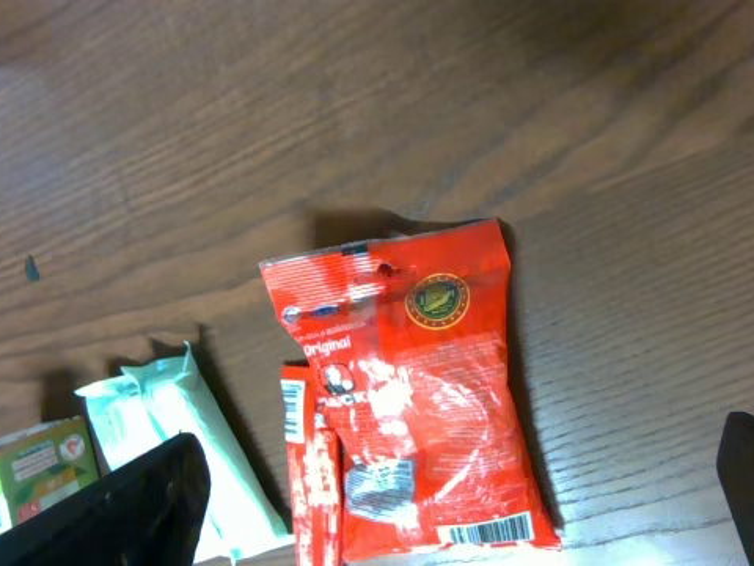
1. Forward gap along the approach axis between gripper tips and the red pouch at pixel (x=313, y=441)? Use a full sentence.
The remaining forward travel before the fingers are even with the red pouch at pixel (x=313, y=441) is 138 mm.
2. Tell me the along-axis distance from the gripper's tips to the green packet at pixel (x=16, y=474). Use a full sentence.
Only counting the approach direction, the green packet at pixel (x=16, y=474) is forward of the fingertip plane by 131 mm.
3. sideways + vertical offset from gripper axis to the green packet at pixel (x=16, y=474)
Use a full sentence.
Lining the jaws up with the green packet at pixel (x=16, y=474) requires a translation of 235 mm left and 137 mm down.
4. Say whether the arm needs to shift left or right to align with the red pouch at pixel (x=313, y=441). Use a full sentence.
To line up with the red pouch at pixel (x=313, y=441), the gripper must shift left.
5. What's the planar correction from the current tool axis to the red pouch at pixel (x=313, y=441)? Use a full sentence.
The sideways and vertical offset from the gripper's axis to the red pouch at pixel (x=313, y=441) is 73 mm left and 118 mm down.
